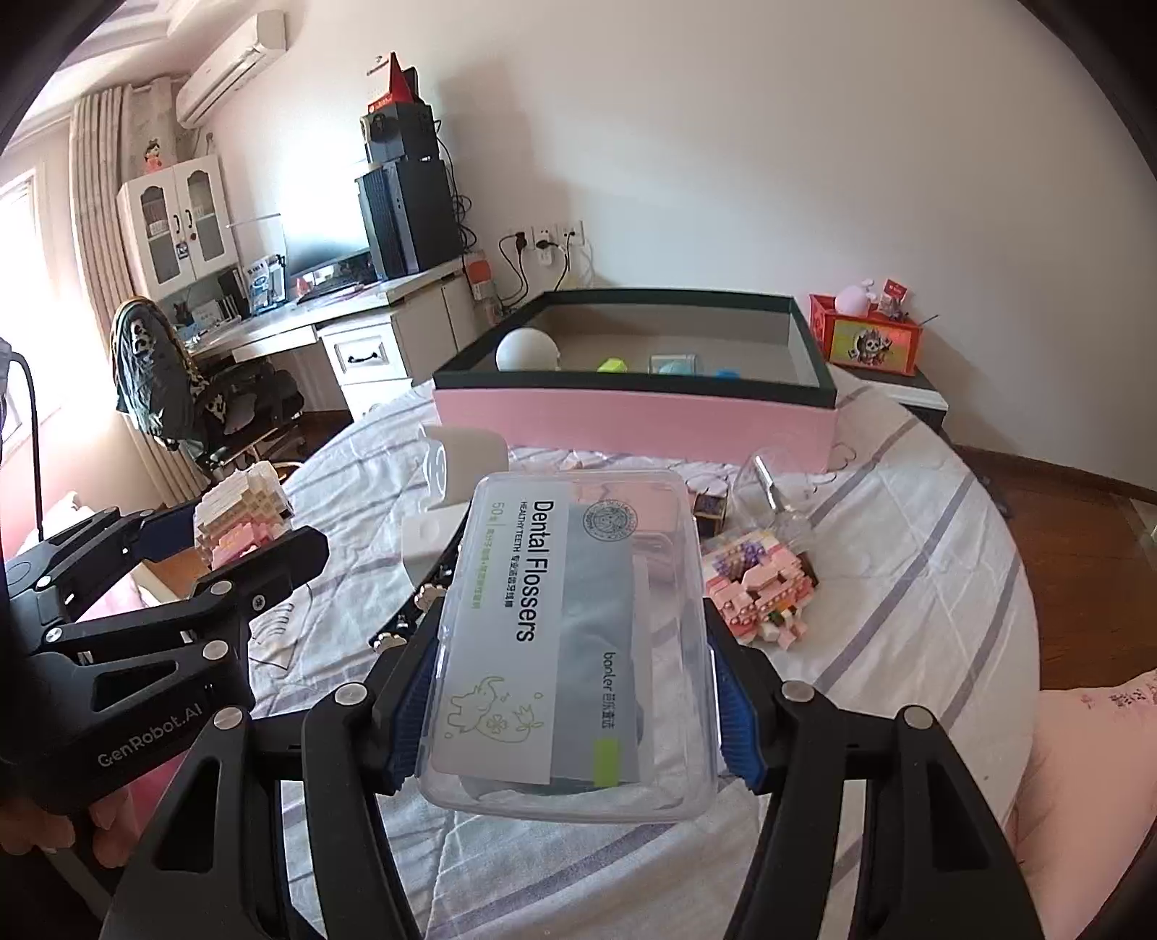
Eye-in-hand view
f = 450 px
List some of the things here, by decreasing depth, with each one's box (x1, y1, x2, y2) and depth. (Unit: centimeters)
- white wall cabinet: [317, 273, 486, 419], 112.3 cm
- white ball: [835, 285, 871, 317], 99.5 cm
- red toy box: [810, 294, 923, 376], 99.3 cm
- white ball: [495, 328, 560, 372], 31.1 cm
- pink box: [434, 289, 837, 472], 27.5 cm
- pink toy block model: [193, 461, 292, 564], 12.9 cm
- white plastic container: [417, 471, 718, 822], 8.5 cm

